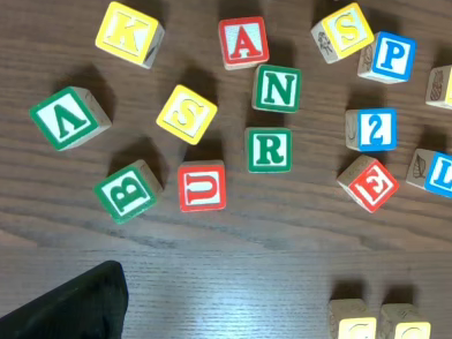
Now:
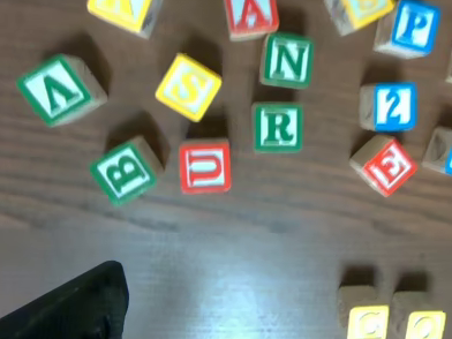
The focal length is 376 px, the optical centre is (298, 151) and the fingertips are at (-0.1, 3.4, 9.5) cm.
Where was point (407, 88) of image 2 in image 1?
[388, 112]
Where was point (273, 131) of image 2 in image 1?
[265, 153]
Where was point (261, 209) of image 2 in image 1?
[254, 226]
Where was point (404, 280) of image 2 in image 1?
[391, 293]
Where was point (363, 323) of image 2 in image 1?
[352, 334]
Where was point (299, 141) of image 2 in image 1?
[289, 162]
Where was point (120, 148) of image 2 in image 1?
[123, 170]
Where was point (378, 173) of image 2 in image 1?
[363, 191]
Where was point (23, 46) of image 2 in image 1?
[36, 79]
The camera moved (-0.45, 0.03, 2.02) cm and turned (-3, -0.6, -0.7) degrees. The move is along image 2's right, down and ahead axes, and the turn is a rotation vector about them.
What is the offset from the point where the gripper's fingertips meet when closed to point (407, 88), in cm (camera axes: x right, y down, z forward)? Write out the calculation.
Match in image 1: (388, 112)
Lens distortion: small
Without the rotation = (388, 112) rotated by (3, 0.6, 0.7) degrees = (393, 93)
Disparity in x = 393 − 407 = -14 px
Pixels from centre = 393 − 298 = 95 px
Depth = (focal length × move right − pixels from centre × move ahead) ÷ disparity = (376 × (-0.45) − 95 × 2.02) ÷ (-14) = (-169.2 − 191.9) ÷ (-14) = -361.1 ÷ (-14) = 25.8 cm
Right of the camera = (x − centre x) × depth ÷ focal length = (407 − 298) × 25.8 ÷ 376 = 7.5 cm
Down from the camera = (y − centre y) × depth ÷ focal length = (88 − 151) × 25.8 ÷ 376 = -4.3 cm
Offset = (right, down, depth) − fingertips = (7.5, -4.3, 25.8) − (-0.1, 3.4, 9.5) = (7.6, -7.7, 16.3) cm
Is that point where the fingertips would close? no
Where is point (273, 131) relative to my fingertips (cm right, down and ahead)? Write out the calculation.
Match in image 1: (265, 153)
Lens distortion: small
Without the rotation = (265, 153) rotated by (3, 0.6, 0.7) degrees = (269, 133)
Disparity in x = 269 − 273 = -4 px, too small to triangulate
Estimated depth ≈ 23.8 cm
Right of the camera = (x − centre x) × depth ÷ focal length = (273 − 298) × 23.8 ÷ 376 = -1.6 cm
Down from the camera = (y − centre y) × depth ÷ focal length = (131 − 151) × 23.8 ÷ 376 = -1.3 cm
Offset = (right, down, depth) − fingertips = (-1.6, -1.3, 23.8) − (-0.1, 3.4, 9.5) = (-1.5, -4.7, 14.3) cm
Is that point where the fingertips would close? no
